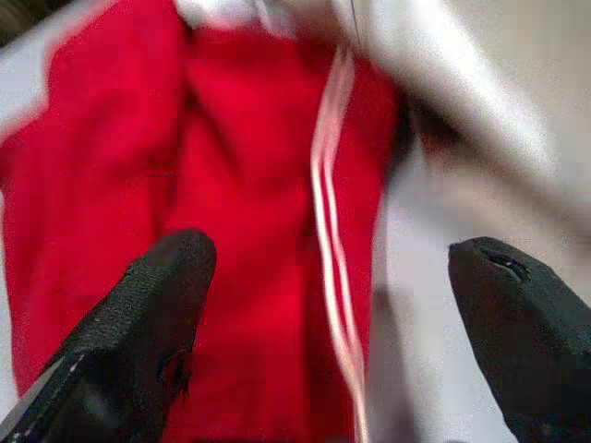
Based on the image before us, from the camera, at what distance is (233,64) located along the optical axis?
16.2 centimetres

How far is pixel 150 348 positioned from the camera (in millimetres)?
66

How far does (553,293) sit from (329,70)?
0.404 feet

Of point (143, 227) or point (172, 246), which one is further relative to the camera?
point (143, 227)

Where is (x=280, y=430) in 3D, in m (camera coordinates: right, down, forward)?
(-0.006, 0.063, 0.113)

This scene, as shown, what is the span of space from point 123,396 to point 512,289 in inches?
2.88

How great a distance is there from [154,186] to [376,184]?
87 millimetres

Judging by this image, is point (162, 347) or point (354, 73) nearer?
point (162, 347)

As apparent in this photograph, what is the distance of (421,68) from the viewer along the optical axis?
113mm

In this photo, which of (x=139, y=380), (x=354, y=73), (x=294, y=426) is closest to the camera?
(x=139, y=380)

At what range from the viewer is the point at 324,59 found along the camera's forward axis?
16.1 centimetres

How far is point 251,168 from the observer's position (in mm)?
141

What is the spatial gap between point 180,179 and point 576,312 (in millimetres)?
129

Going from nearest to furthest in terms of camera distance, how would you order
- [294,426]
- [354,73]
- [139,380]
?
[139,380] < [294,426] < [354,73]

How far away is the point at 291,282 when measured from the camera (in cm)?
13.8

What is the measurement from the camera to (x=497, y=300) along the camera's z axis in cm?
7.8

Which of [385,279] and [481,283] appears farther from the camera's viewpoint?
[385,279]

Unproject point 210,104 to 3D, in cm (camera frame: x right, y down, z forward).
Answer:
(-3.6, -4.7, 14.9)

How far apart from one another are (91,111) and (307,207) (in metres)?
0.108

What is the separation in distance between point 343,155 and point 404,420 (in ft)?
0.311

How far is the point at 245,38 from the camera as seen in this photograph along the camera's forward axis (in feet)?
0.538

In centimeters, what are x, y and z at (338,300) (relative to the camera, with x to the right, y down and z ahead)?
(1.3, 2.6, 12.6)

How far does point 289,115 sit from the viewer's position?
0.496ft
